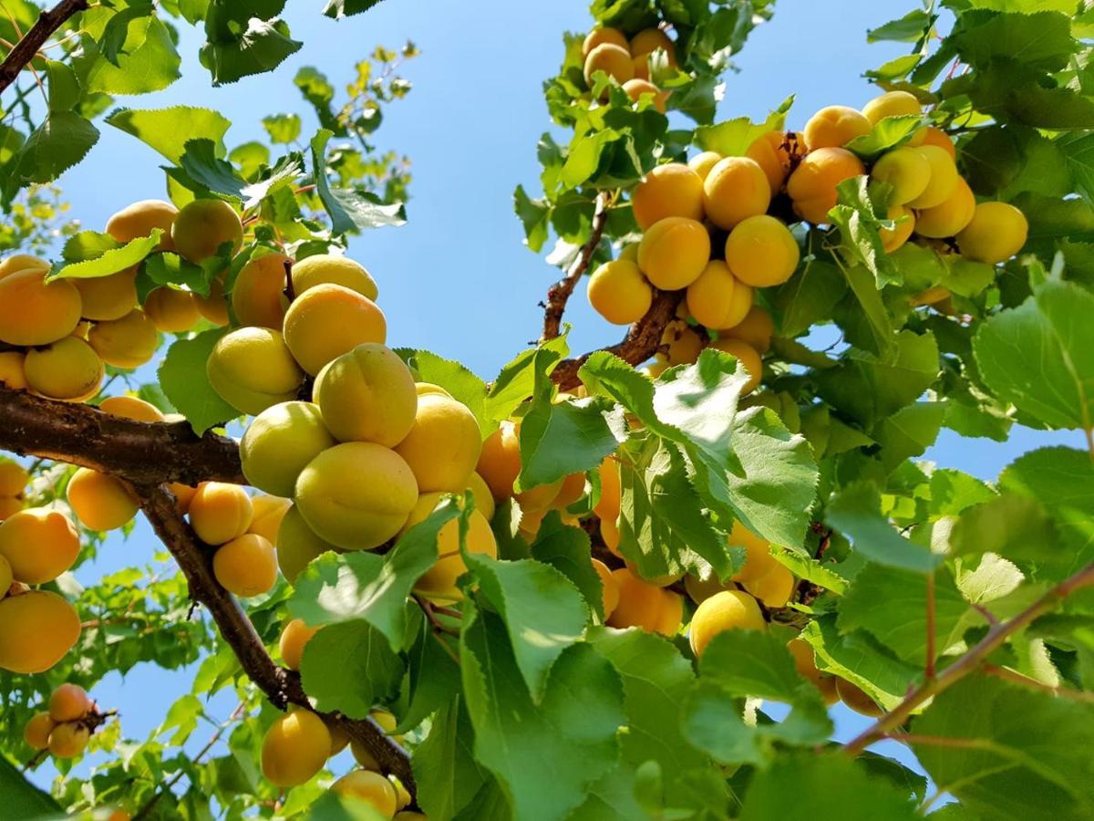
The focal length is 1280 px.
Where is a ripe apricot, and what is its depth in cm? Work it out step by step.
Location: (442, 444)
Edge pixels: (441, 489), (443, 396)
Size in the image = sqrt((443 - 441)^2 + (489 - 396)^2) = 93 px
Physical size: about 4.0 cm
Distance = focal length * physical size / size in the image = 1280 * 4.0 / 93 = 55.1 cm
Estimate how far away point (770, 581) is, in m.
0.70
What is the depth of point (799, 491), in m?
0.55
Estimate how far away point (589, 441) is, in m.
0.56
